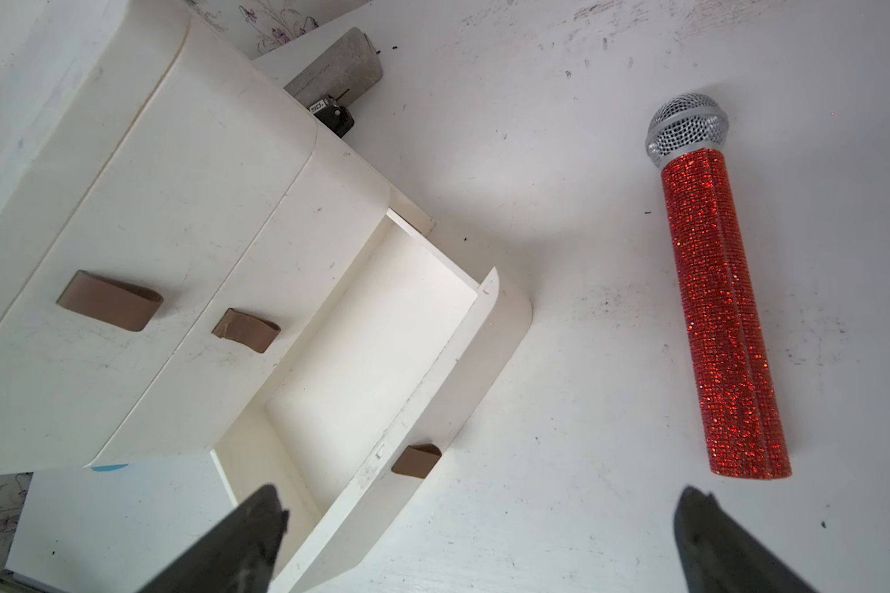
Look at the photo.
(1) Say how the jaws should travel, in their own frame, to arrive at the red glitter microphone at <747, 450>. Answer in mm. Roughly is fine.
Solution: 147 millimetres right, 79 millimetres down, 90 millimetres forward
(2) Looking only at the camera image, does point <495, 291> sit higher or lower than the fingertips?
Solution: Higher
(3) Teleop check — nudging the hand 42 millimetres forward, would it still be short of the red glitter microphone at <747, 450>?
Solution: Yep
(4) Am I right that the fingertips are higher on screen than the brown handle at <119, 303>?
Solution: Nope
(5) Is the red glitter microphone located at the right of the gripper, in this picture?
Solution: Yep
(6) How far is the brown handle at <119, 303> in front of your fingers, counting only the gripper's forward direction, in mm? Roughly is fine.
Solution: 115 millimetres
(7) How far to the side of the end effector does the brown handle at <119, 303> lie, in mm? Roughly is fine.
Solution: 187 millimetres left
